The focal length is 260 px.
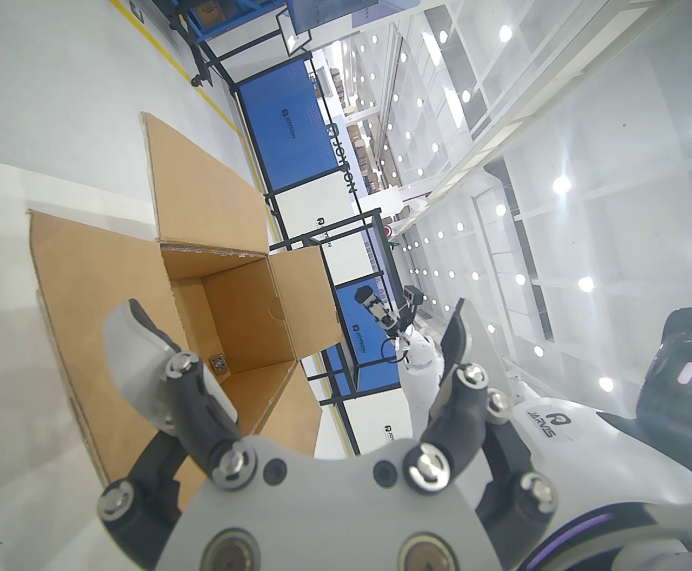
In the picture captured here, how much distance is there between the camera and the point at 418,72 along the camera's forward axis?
180.44 inches

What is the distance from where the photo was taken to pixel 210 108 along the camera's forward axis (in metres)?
2.46

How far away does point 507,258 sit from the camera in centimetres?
465.7

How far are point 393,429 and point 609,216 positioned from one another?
3.80 meters

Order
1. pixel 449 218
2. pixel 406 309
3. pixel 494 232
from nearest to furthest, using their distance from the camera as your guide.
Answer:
pixel 406 309
pixel 494 232
pixel 449 218

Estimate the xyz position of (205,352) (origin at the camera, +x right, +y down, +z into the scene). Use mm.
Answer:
(-240, 120, 492)

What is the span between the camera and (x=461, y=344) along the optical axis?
9.4 cm

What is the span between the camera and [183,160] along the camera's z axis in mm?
279

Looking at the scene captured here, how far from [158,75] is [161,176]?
7.464ft

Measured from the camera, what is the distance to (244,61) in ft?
9.54

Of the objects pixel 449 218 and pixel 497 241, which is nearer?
pixel 497 241

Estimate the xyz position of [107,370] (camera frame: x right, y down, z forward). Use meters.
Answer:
(-0.125, 0.045, 0.138)

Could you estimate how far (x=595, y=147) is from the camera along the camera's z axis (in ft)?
9.62

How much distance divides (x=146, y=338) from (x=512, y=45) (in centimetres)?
522.7

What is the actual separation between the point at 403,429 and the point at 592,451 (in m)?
3.29

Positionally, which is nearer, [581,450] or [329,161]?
[581,450]

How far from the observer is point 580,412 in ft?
1.33

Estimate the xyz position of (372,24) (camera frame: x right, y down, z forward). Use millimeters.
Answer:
(498, -3138, 2864)

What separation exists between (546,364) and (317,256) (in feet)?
18.08

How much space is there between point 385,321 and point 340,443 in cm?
308.0

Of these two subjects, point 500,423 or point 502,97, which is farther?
point 502,97

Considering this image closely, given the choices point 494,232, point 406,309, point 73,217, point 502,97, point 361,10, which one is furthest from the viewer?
point 494,232

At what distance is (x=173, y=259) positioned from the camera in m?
0.33
